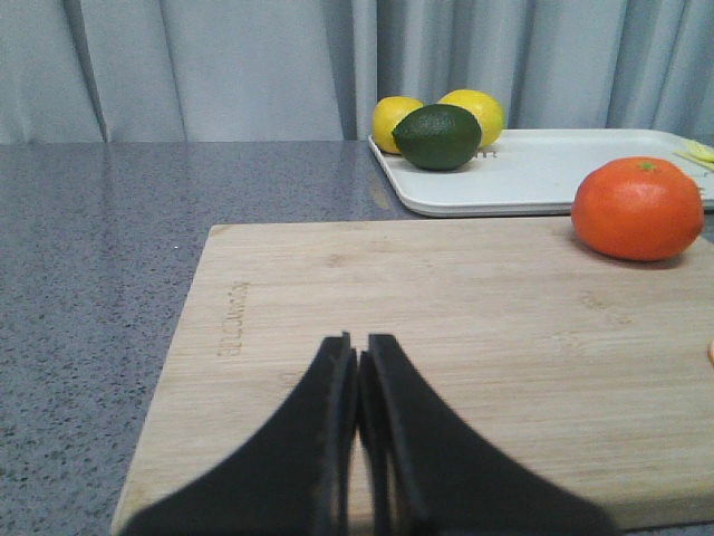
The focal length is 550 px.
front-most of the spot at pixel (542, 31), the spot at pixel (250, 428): The spot at pixel (250, 428).
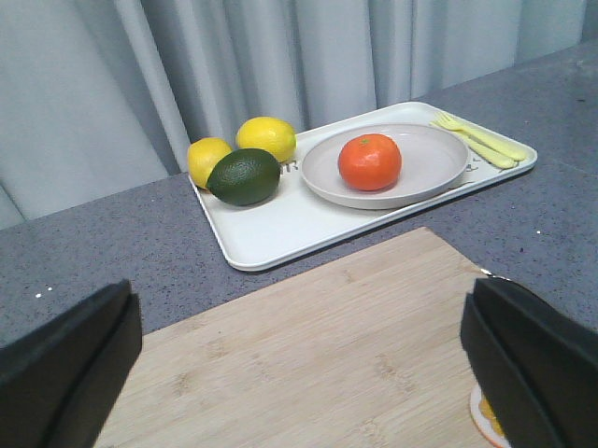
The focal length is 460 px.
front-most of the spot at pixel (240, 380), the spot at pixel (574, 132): The spot at pixel (240, 380).
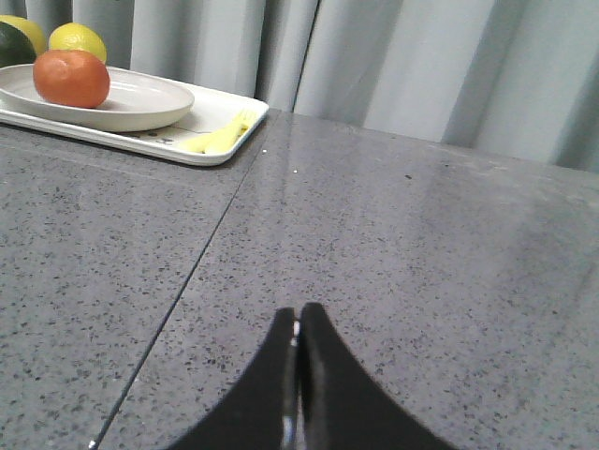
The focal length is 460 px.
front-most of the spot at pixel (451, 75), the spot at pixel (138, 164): The spot at pixel (138, 164).
